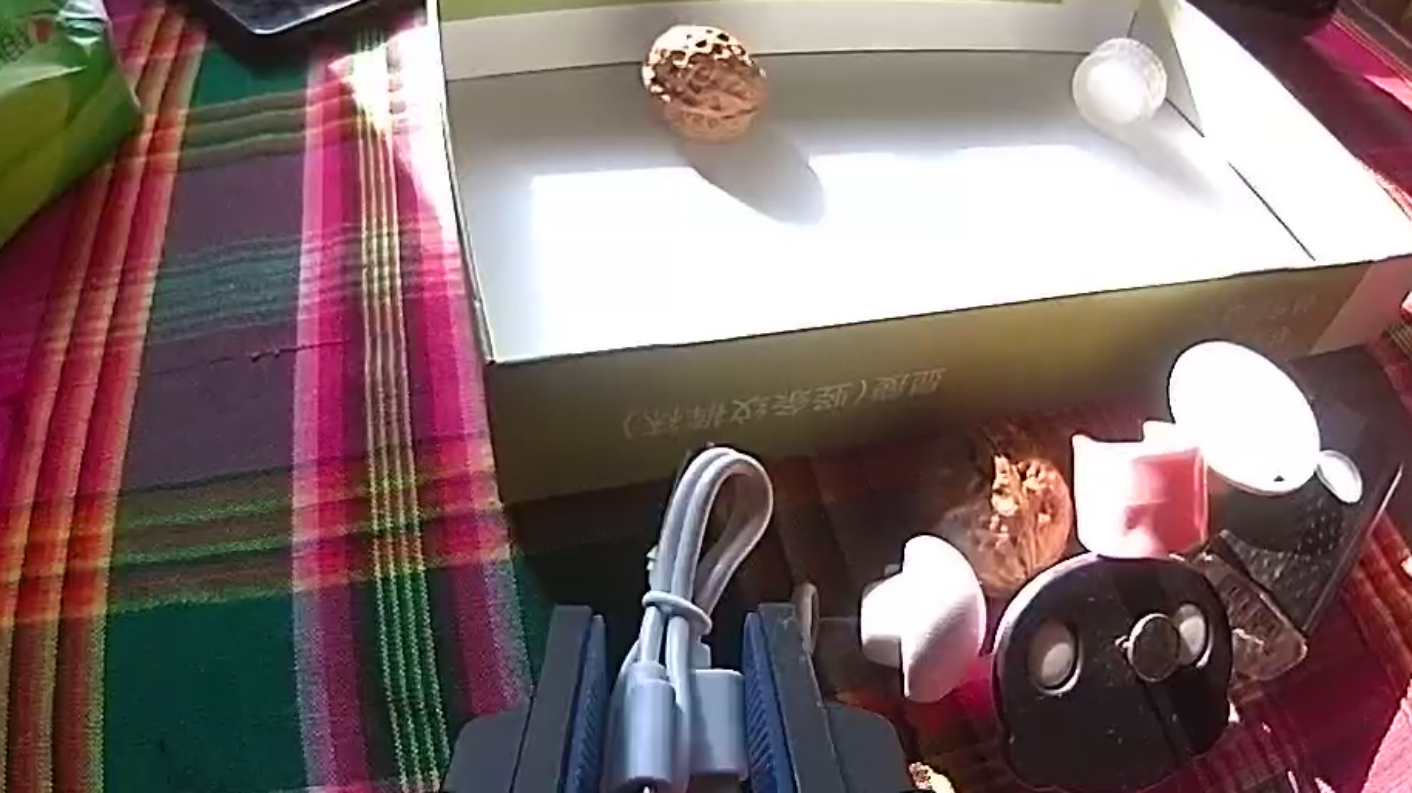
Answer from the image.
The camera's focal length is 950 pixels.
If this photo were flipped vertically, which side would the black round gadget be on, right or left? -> right
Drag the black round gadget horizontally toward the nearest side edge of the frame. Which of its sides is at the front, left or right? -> right
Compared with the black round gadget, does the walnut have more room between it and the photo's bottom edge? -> yes
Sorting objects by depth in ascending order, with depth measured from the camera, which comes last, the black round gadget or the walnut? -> the walnut
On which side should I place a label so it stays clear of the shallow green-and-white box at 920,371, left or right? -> left
